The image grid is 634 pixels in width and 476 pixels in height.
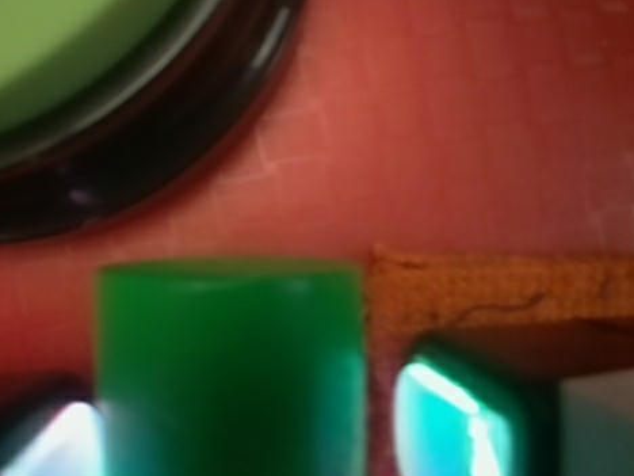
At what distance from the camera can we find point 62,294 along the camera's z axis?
0.062 m

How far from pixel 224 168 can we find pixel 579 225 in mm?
56

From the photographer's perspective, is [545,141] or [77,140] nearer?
[77,140]

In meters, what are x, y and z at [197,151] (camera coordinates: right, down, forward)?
(-0.015, -0.011, 0.057)

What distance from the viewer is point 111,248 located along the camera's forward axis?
63 mm

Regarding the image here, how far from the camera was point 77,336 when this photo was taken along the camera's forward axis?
63 millimetres

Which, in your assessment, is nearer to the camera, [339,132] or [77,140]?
[77,140]

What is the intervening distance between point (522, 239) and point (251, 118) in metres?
0.045

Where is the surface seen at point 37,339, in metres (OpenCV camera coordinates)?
(-0.042, 0.016, 0.062)

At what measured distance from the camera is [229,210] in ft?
0.215

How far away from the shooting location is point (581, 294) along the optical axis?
6.7 centimetres

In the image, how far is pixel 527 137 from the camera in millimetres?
72

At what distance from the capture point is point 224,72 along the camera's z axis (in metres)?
0.054

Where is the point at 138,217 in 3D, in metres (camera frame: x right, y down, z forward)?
(-0.026, -0.003, 0.064)

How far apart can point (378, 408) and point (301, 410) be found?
0.023 m

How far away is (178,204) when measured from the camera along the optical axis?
6.5 centimetres

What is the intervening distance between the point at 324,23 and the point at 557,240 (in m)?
0.049

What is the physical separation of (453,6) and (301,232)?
4.2 cm

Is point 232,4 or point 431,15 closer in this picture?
point 232,4

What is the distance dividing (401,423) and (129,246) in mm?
47

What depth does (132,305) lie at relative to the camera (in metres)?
0.045
